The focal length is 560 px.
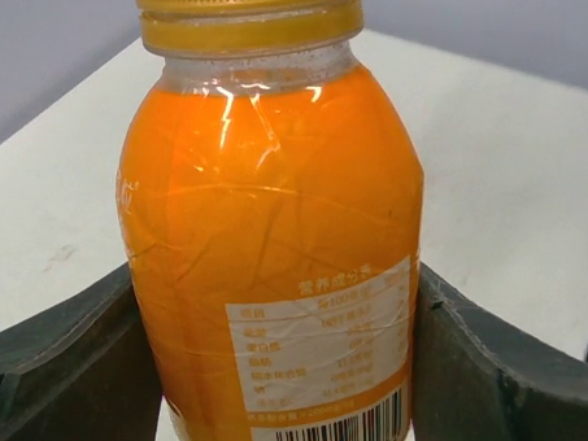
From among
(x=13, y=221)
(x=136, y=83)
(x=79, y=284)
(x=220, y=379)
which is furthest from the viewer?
(x=136, y=83)

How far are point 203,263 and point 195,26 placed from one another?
0.04 metres

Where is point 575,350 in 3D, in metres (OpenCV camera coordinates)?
(0.246, 0.114, 0.487)

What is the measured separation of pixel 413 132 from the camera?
0.67 m

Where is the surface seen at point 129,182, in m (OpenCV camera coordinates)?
(-0.029, -0.007, 0.100)

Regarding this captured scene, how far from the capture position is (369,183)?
94 millimetres

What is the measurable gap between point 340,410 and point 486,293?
1.500 feet

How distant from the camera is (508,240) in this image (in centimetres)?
56.5

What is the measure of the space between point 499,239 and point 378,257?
1.662 ft

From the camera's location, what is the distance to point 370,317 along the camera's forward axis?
0.10 m

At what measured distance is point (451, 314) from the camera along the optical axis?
10.0 centimetres

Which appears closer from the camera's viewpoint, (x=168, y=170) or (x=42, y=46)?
(x=168, y=170)

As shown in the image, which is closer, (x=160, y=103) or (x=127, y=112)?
(x=160, y=103)

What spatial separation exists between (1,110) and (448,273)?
22.85 inches

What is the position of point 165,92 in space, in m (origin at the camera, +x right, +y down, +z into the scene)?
(-0.022, -0.022, 0.096)

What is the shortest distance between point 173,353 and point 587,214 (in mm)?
575

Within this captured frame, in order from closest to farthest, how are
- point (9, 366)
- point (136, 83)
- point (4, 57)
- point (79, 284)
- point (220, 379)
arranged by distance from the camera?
point (9, 366) → point (220, 379) → point (79, 284) → point (4, 57) → point (136, 83)

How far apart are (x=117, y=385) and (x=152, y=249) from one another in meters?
0.03

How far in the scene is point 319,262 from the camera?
9.3 cm

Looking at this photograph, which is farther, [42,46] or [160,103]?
[42,46]

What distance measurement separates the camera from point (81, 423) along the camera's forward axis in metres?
0.09

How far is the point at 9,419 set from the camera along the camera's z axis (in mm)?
69

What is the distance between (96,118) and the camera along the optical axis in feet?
2.42
